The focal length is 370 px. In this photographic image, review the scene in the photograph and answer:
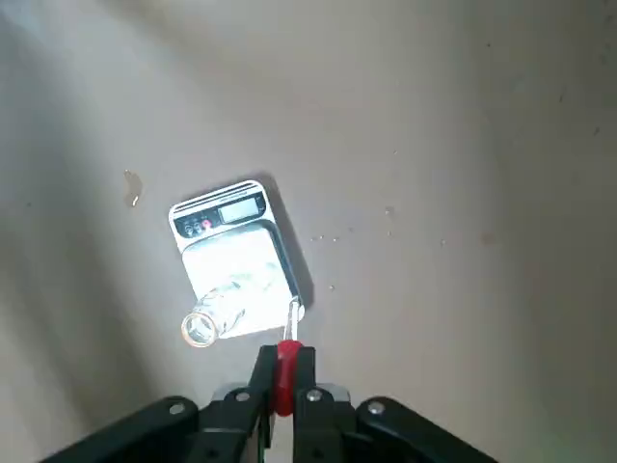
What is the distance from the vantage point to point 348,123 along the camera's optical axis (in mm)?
467

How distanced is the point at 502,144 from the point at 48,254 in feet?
2.234

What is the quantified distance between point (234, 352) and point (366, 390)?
0.205 meters

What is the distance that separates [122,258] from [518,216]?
0.557m

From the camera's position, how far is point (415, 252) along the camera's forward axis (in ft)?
1.593

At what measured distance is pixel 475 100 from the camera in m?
0.435

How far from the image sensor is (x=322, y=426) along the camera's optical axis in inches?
3.56

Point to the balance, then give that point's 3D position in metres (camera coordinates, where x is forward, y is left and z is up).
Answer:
(236,258), at (0.498, 0.097, -0.034)

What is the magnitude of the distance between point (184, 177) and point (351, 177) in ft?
0.766

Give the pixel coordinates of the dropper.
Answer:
(287, 381)

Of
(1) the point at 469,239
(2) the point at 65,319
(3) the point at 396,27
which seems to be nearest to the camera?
(3) the point at 396,27

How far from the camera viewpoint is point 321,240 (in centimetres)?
50.6

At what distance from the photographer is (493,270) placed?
0.472m

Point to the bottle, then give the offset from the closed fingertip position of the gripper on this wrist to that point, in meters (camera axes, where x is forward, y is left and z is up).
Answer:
[219,313], offset (0.275, 0.096, -0.037)

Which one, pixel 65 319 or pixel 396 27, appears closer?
pixel 396 27

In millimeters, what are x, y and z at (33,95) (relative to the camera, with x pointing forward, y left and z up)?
(542, 405, 201)

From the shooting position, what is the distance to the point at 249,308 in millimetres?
509

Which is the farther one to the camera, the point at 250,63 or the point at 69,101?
the point at 69,101

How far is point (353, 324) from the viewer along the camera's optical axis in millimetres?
523

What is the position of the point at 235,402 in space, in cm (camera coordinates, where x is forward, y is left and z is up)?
(10.4, 2.1, -4.8)
